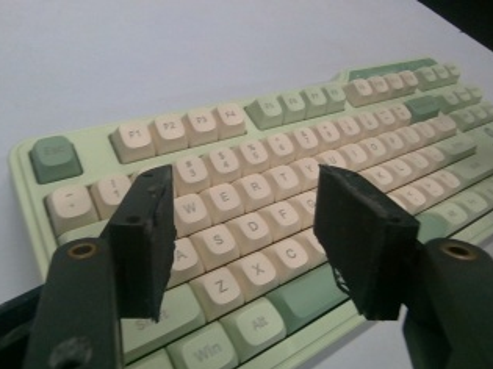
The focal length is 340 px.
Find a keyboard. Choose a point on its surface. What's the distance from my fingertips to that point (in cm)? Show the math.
Where the fingertips would meet: at (241, 193), depth ≈ 11.2 cm
Keyboard: at (401, 124), depth ≈ 23.8 cm
Ahead = object depth - fingertip depth = 23.8 - 11.2 = 12.6 cm
Right of the fingertips ≈ 12.4 cm
Down from the fingertips ≈ -4.7 cm
Straight-line distance = sqrt(ahead^2 + right^2 + down^2) = sqrt(12.6^2 + 12.4^2 + (-4.7)^2) = 18.3 cm
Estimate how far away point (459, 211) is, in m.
0.197
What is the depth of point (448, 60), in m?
0.408
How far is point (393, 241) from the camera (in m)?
0.075
